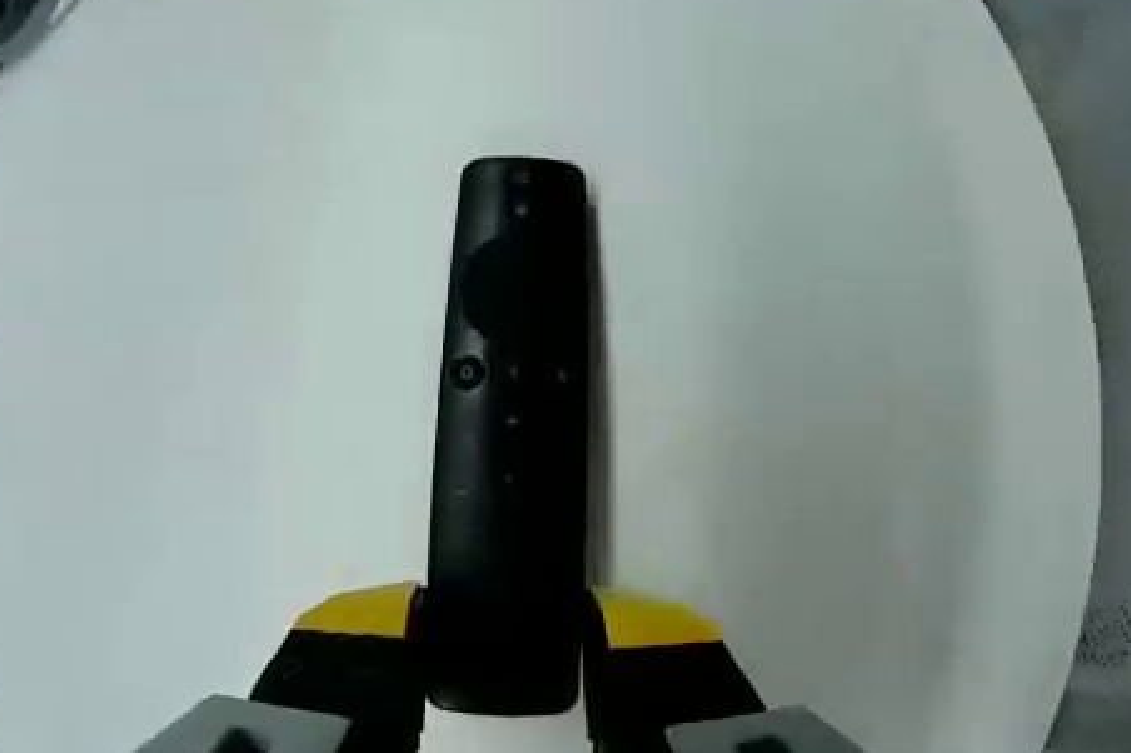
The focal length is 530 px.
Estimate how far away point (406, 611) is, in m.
0.089
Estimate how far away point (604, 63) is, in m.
0.176
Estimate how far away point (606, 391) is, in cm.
14.8
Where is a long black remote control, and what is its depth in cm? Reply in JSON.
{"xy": [501, 601], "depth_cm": 10.5}
